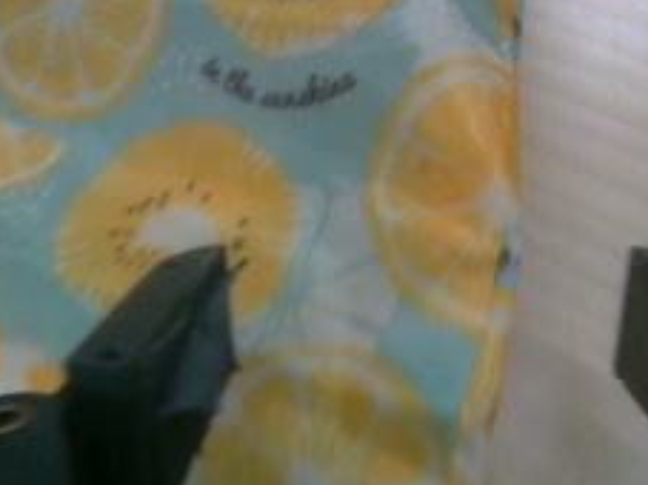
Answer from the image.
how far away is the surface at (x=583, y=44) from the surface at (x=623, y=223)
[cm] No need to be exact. 5 centimetres
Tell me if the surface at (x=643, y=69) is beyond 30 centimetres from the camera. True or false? False
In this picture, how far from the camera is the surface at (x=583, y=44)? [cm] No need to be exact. 16 centimetres
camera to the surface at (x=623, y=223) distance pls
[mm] 137 millimetres
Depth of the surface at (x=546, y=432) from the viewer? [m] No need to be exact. 0.12 metres
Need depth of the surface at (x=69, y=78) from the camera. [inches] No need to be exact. 6 inches
